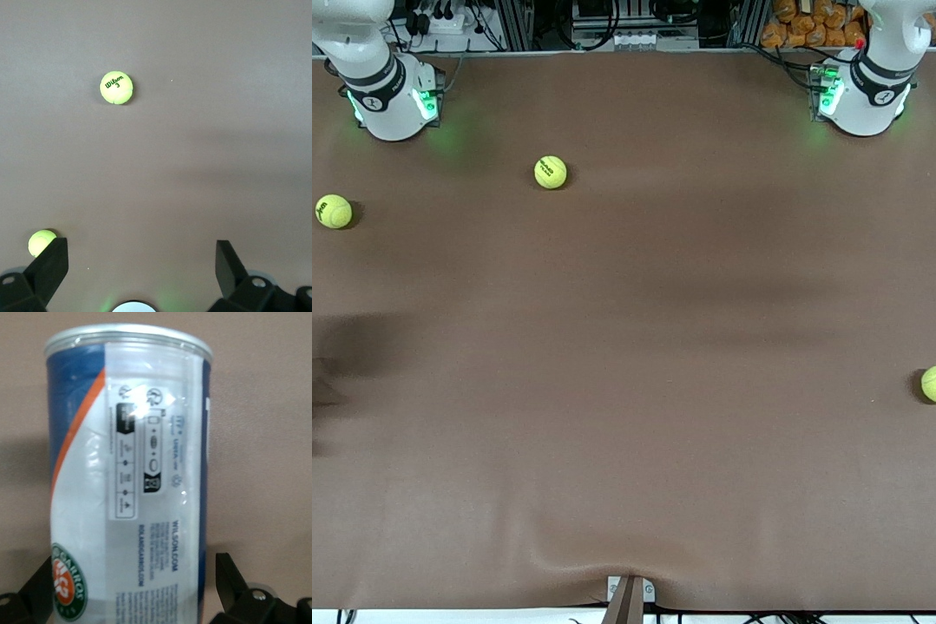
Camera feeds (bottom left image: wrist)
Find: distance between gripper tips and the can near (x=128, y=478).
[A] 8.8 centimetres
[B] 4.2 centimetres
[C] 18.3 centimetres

A

